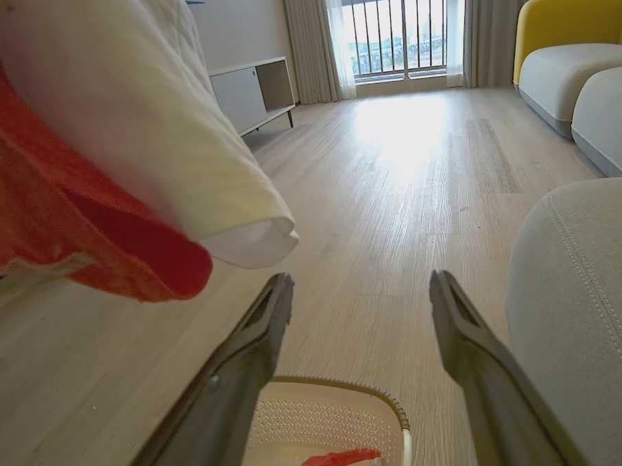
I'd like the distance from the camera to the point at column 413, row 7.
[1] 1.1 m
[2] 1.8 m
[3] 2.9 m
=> [3] 2.9 m
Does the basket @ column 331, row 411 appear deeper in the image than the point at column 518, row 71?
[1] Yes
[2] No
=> [2] No
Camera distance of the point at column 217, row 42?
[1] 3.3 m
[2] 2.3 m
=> [2] 2.3 m
